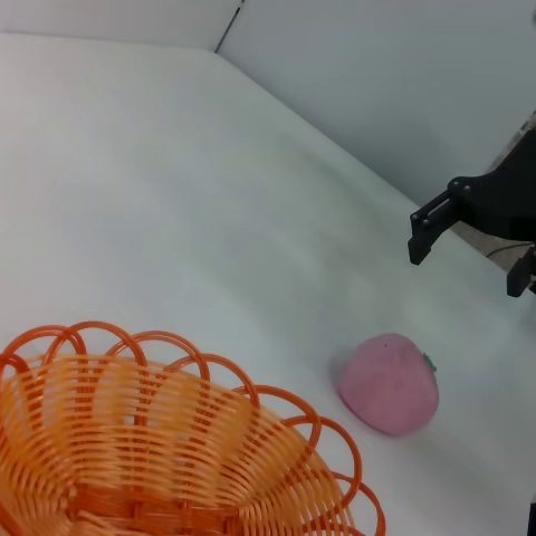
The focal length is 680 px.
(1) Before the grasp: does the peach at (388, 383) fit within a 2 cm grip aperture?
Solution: No
